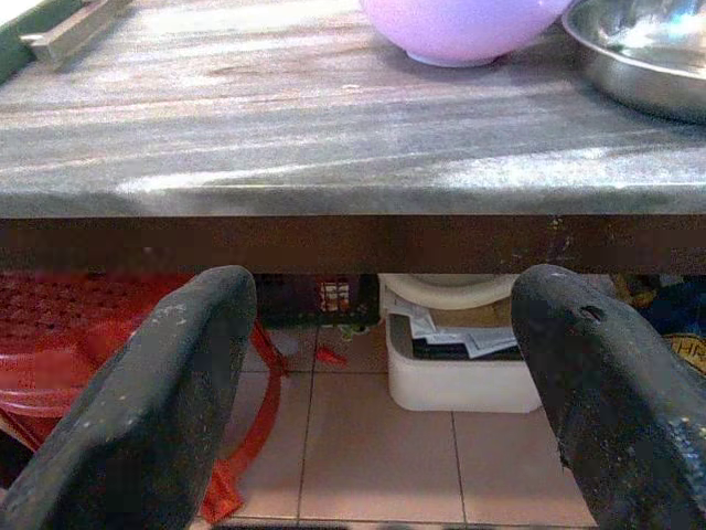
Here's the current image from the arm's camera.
Query: How distant is the spot at pixel (239,334) from the spot at pixel (504,78) (metres)? Format: JSON
Result: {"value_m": 0.232}
Query: How far from the camera would you say the spot at pixel (250,440) is (metres)? Format: JSON
Result: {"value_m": 0.773}
Query: the depth at the spot at pixel (237,92) (metres)? Format: JSON
Result: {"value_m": 0.256}
Query: From the camera's point of view, how much farther is the spot at pixel (620,214) than the spot at pixel (214,356) (metres)? Format: JSON
Result: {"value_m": 0.125}
Query: Relative to the camera, is the spot at pixel (239,334) nearer than the spot at pixel (504,78)? Format: JSON
Result: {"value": true}
Query: Quick one: depth of the spot at pixel (475,417) (metres)? Format: JSON
Result: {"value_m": 0.836}
